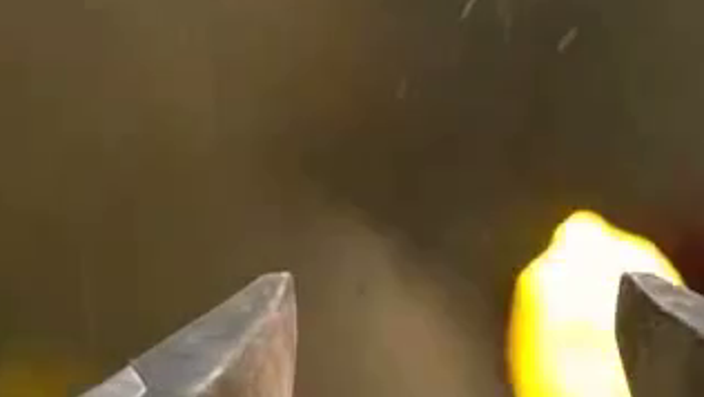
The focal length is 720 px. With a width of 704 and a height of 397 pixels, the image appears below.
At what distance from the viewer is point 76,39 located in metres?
0.227

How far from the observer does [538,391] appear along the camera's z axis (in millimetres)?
196

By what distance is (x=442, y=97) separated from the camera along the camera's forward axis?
8.76 inches

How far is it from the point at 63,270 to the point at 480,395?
0.139m

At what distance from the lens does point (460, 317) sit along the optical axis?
22.9 centimetres

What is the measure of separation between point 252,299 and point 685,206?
6.86 inches

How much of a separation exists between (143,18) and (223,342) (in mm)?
169

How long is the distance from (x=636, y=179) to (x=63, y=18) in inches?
7.30

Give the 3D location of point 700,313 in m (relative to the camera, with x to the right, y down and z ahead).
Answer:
(0.043, 0.014, 0.085)

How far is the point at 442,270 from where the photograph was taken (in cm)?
22.8

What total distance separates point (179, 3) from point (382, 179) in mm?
83

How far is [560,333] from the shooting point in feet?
0.633

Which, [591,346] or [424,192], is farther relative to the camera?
[424,192]

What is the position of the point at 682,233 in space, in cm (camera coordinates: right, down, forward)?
(10.6, 1.1, 22.3)

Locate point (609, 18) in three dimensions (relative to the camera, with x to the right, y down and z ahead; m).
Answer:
(0.080, -0.056, 0.217)

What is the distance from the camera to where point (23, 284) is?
23.6 cm

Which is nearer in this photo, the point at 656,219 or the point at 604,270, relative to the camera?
the point at 604,270

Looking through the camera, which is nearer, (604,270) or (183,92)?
(604,270)

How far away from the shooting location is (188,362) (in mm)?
76

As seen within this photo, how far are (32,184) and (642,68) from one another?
19.5cm

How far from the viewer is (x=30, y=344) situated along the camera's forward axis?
238 mm
